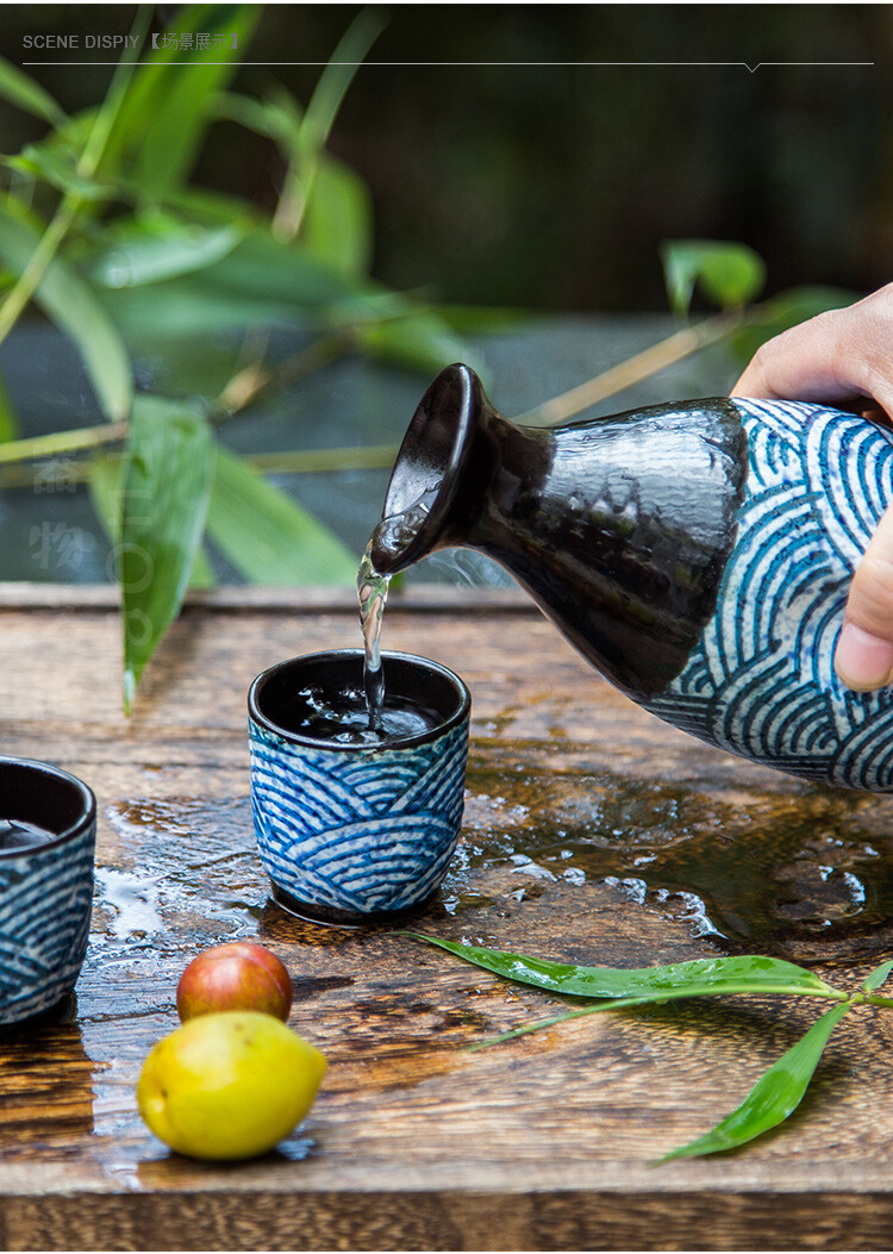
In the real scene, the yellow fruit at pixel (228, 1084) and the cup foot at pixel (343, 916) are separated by 3.4 in, point to point.
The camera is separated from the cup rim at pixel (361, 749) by 17.7 in.
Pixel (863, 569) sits 17.4 in from the camera.
